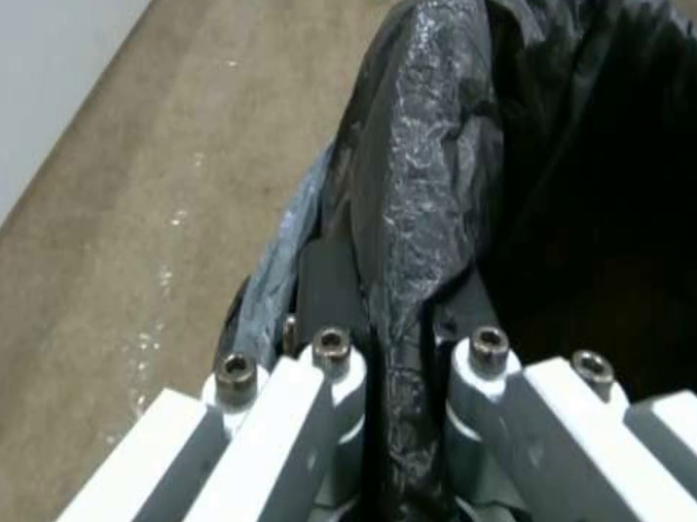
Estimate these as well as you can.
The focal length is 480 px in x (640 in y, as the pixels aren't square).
The surface at [125, 23] is at a depth of 95.0 cm.
The 3D distance between the surface at [181, 41] and the surface at [586, 42] comes to 99.2 cm.
Of the surface at [181, 41] and the surface at [566, 240], the one nearer the lens is the surface at [566, 240].
Of the surface at [586, 42] and the surface at [392, 148], the camera is closer to the surface at [392, 148].
The depth of the surface at [352, 258] is 11.8 cm.
